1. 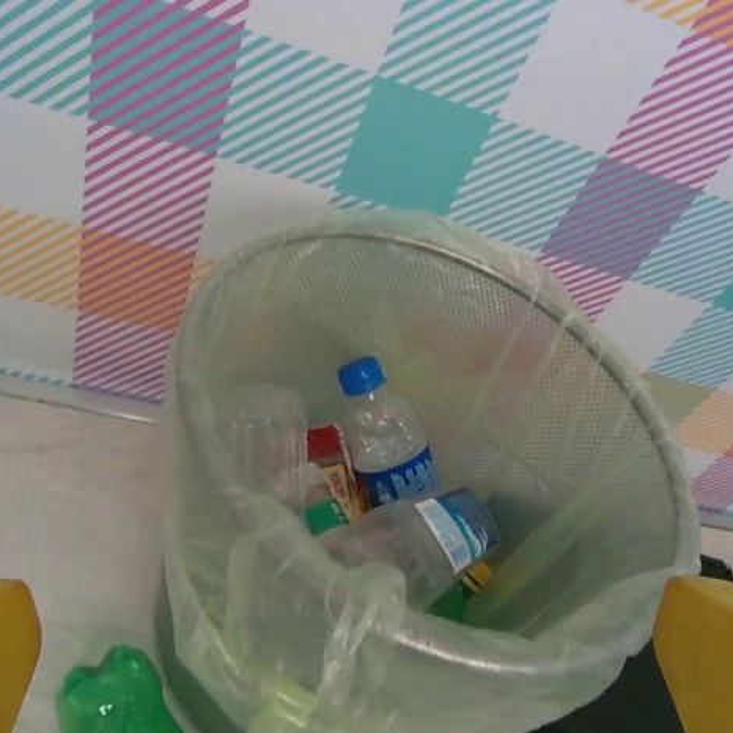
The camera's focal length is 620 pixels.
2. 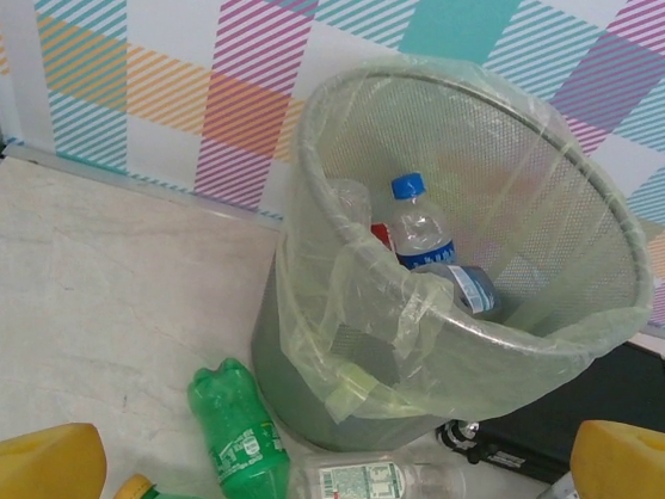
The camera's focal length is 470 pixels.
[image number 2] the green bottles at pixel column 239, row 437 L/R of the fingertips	Left
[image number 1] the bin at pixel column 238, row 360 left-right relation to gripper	Left
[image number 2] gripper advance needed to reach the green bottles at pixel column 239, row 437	221mm
